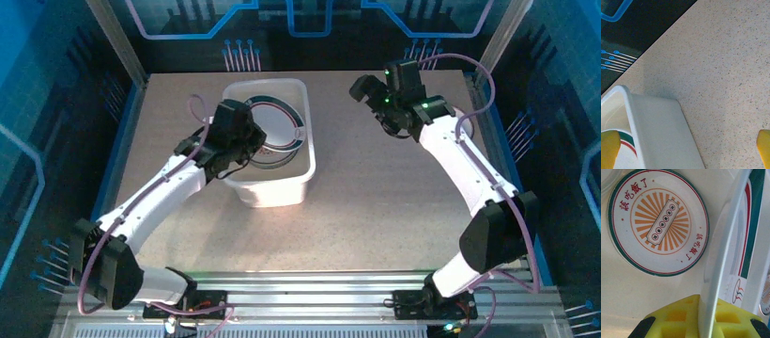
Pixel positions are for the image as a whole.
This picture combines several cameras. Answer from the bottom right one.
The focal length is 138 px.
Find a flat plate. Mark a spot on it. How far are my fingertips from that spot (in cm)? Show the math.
Where the fingertips would meet: at (702, 303), depth: about 9.3 cm
Flat plate: at (658, 222), depth: about 23.1 cm
Forward = object depth - fingertip depth = 23.1 - 9.3 = 13.8 cm
Right of the fingertips: about -7.2 cm
Down from the fingertips: about -8.7 cm
Distance = sqrt(forward^2 + right^2 + down^2) = sqrt(13.8^2 + (-7.2)^2 + (-8.7)^2) = 17.8 cm
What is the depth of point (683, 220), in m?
0.261
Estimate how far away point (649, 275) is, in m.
0.264
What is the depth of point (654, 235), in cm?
22.8
